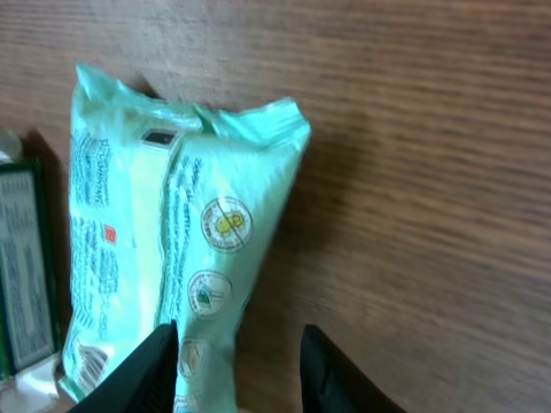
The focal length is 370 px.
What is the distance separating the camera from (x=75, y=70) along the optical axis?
0.132 metres

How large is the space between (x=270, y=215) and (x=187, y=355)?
0.047 m

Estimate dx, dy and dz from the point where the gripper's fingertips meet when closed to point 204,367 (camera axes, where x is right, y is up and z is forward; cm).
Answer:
(-1.1, -1.3, 1.3)

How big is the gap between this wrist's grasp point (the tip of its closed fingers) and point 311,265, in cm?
3.7

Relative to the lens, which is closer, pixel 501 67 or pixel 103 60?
pixel 501 67

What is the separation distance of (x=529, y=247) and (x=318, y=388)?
67mm

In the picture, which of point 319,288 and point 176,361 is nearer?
point 176,361

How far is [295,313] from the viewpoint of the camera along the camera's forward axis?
0.125m

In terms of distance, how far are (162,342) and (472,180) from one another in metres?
0.087

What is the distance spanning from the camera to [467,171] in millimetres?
102

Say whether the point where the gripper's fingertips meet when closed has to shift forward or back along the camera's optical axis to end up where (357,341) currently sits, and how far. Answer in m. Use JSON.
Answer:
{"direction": "forward", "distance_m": 0.027}

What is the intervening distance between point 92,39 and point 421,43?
10.8 cm

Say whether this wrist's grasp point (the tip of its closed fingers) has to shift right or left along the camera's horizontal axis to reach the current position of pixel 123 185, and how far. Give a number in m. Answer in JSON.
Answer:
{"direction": "left", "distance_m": 0.034}

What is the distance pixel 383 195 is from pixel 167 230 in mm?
62

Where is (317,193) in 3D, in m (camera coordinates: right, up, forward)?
(0.012, 0.004, 0.115)

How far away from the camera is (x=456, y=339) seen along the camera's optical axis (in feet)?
0.367

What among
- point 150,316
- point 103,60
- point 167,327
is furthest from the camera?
point 103,60

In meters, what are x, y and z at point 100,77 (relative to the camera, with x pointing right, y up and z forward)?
(-0.057, 0.042, 0.116)

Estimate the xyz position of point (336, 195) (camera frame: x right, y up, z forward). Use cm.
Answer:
(1.8, 0.3, 11.3)

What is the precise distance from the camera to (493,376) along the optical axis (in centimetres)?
11.1

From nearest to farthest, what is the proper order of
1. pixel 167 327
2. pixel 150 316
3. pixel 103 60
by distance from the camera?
pixel 167 327, pixel 150 316, pixel 103 60

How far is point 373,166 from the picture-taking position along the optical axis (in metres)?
0.109

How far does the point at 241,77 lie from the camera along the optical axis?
11.4cm

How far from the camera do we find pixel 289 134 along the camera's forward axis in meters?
0.096

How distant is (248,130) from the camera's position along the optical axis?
10.2cm

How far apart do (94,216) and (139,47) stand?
59mm
